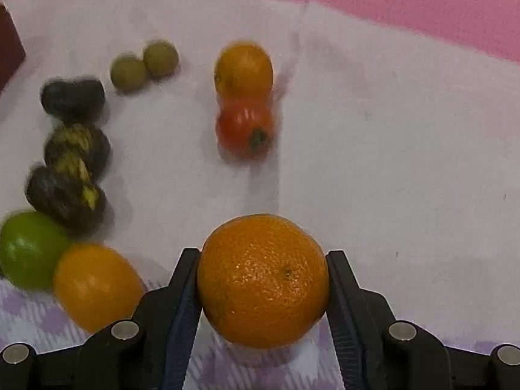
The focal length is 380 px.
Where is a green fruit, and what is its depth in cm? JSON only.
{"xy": [29, 249], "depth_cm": 12.8}
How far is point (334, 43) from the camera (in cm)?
25.9
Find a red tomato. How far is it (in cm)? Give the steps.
Location: (245, 123)
Edges: (216, 128), (274, 128)
Apparent size = 274 - 216 = 58 px
Real size ≈ 2.9 cm
Distance from the camera = focal length * real size / apparent size = 380 * 2.9 / 58 = 19.0 cm
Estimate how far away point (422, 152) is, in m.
0.20
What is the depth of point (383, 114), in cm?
22.0
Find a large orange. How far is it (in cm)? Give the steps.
Location: (245, 68)
Edges: (214, 70), (273, 70)
Apparent size = 273 - 214 = 59 px
Real size ≈ 3.2 cm
Distance from the camera = focal length * real size / apparent size = 380 * 3.2 / 59 = 20.6 cm
